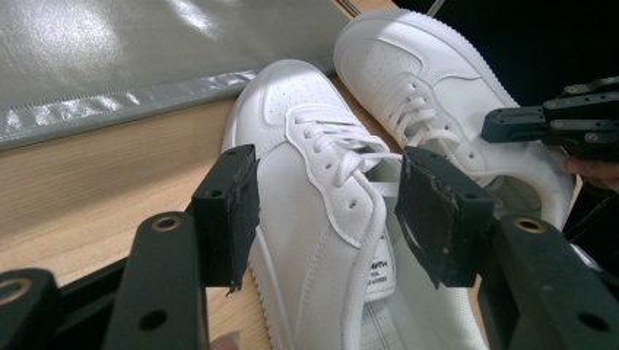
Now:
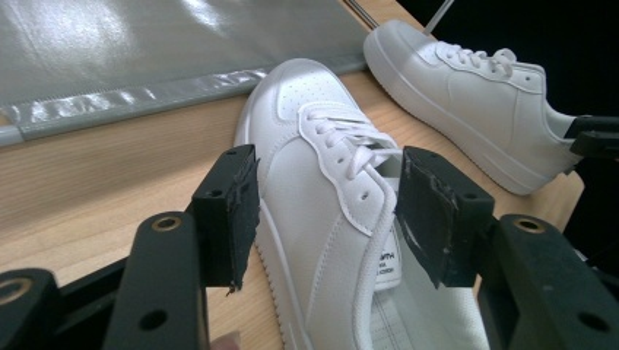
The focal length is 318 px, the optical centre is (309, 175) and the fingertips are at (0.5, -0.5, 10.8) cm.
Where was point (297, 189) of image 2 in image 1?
[284, 196]
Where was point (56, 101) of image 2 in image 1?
[32, 109]
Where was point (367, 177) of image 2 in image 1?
[355, 183]
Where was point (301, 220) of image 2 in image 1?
[288, 230]
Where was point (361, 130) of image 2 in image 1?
[351, 133]
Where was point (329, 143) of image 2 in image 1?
[317, 148]
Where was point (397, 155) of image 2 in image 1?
[389, 158]
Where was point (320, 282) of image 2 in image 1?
[307, 295]
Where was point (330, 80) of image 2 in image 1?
[320, 81]
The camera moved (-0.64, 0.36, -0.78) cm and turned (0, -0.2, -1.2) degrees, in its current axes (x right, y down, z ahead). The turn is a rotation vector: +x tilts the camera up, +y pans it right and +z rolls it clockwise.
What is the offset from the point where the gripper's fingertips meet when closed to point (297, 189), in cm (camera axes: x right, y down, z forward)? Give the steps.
Same point in image 1: (284, 196)
Lens distortion: small
Without the rotation = (284, 196) rotated by (0, 0.2, 1.2) degrees = (285, 195)
Disparity in x = 285 − 297 = -12 px
Pixels from centre = 285 − 309 = -24 px
Depth = (focal length × move right − pixels from centre × move ahead) / disparity = (318 × (-0.64) − (-24) × (-0.78)) / (-12) = (-203.52 − 18.72) / (-12) = -222.24 / (-12) = 18.5 cm
Right of the camera = (x − centre x) × depth / focal length = (297 − 309) × 18.5 / 318 = -0.7 cm
Down from the camera = (y − centre y) × depth / focal length = (189 − 175) × 18.5 / 318 = 0.8 cm
Offset = (right, down, depth) − fingertips = (-0.7, 0.8, 18.5) − (0.5, -0.5, 10.8) = (-1.2, 1.3, 7.7) cm
Between the fingers? no
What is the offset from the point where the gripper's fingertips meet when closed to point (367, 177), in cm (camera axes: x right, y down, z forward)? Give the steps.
Same point in image 1: (355, 183)
Lens distortion: small
Without the rotation = (355, 183) rotated by (0, 0.2, 1.2) degrees = (356, 184)
Disparity in x = 356 − 367 = -11 px
Pixels from centre = 356 − 309 = 47 px
Depth = (focal length × move right − pixels from centre × move ahead) / disparity = (318 × (-0.64) − 47 × (-0.78)) / (-11) = (-203.52 − (-36.66)) / (-11) = -166.86 / (-11) = 15.2 cm
Right of the camera = (x − centre x) × depth / focal length = (367 − 309) × 15.2 / 318 = 2.8 cm
Down from the camera = (y − centre y) × depth / focal length = (177 − 175) × 15.2 / 318 = 0.1 cm
Offset = (right, down, depth) − fingertips = (2.8, 0.1, 15.2) − (0.5, -0.5, 10.8) = (2.3, 0.6, 4.4) cm
Between the fingers? no
